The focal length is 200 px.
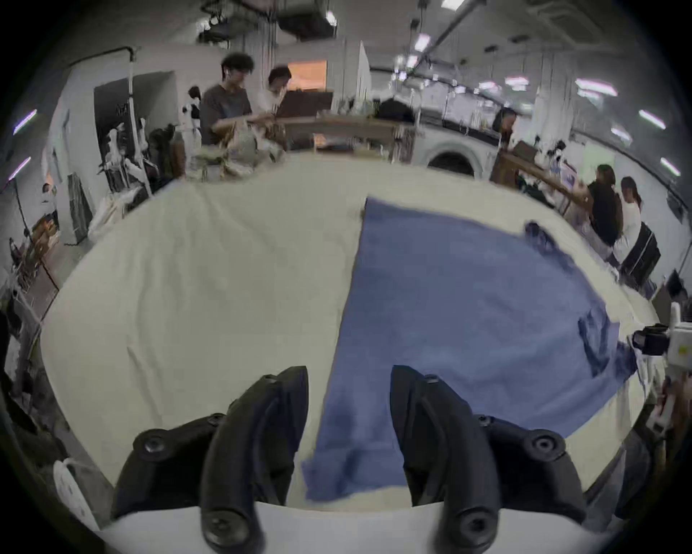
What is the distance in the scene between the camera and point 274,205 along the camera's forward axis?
1.305 feet

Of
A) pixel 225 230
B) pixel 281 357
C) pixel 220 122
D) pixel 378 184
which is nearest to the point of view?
pixel 281 357

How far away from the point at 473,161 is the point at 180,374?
5.196 feet

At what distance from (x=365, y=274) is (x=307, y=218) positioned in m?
0.170

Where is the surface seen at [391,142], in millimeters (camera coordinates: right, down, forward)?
(307, -925, 1192)

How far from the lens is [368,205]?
376 millimetres

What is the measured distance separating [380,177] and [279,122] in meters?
0.871

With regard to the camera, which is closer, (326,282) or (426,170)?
(326,282)

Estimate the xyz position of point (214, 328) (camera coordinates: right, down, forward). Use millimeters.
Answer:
(-148, 56, 196)

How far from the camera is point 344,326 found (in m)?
0.212

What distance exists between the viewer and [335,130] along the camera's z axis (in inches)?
43.55

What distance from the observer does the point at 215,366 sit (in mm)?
167

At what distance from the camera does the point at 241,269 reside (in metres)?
0.259

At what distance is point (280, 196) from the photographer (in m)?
0.432

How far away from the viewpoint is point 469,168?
1088 mm

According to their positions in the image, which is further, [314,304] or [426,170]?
[426,170]

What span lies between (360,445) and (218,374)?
146mm

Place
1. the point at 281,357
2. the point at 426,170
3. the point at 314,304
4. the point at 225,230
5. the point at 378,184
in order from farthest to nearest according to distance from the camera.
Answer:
the point at 426,170 → the point at 378,184 → the point at 225,230 → the point at 314,304 → the point at 281,357

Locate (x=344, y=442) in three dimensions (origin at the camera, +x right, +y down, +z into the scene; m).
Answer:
(-0.001, 0.135, 0.133)

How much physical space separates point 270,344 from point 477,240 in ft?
1.322

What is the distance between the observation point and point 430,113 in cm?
89.4

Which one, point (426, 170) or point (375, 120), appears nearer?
point (426, 170)

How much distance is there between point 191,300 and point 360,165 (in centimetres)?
71.9
